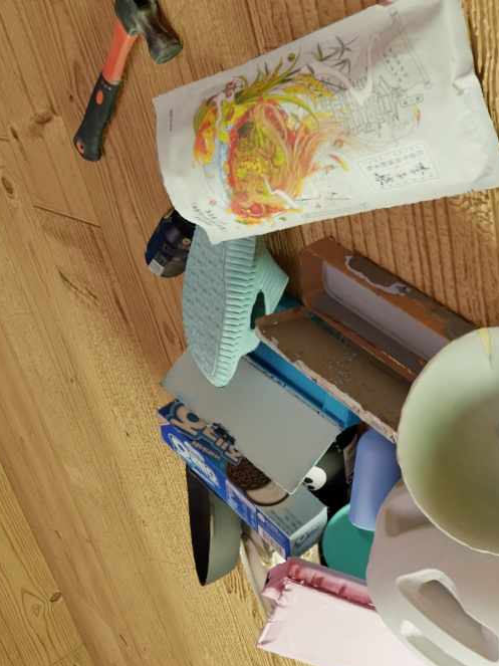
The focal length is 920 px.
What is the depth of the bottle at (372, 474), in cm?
89.9
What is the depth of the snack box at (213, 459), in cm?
100.5
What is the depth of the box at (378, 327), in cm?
80.8
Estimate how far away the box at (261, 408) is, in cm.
98.2
